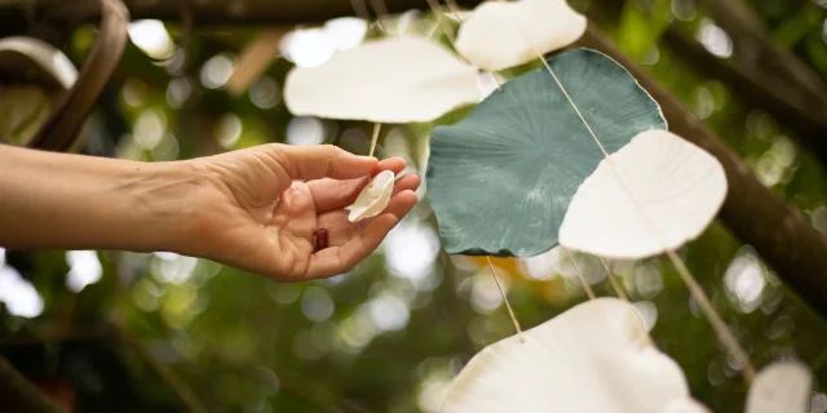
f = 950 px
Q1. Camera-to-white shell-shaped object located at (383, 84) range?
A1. Roughly 0.686 metres from the viewpoint.

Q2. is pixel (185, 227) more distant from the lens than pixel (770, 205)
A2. no

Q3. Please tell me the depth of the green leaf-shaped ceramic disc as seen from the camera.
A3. Roughly 0.618 metres.

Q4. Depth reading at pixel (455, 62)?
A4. It's 0.694 metres away.

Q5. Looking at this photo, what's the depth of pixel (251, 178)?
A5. About 0.664 metres from the camera.

